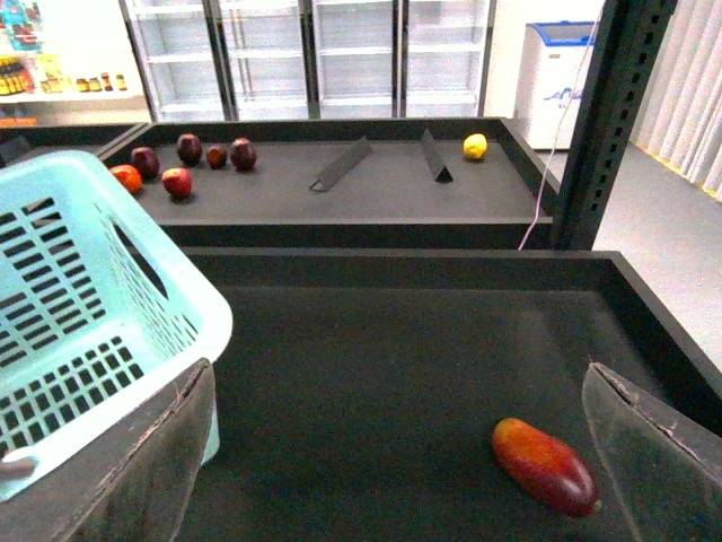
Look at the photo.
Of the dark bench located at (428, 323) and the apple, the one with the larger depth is the apple.
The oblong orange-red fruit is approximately 64 millimeters in width.
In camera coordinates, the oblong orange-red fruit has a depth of 470 millimeters.
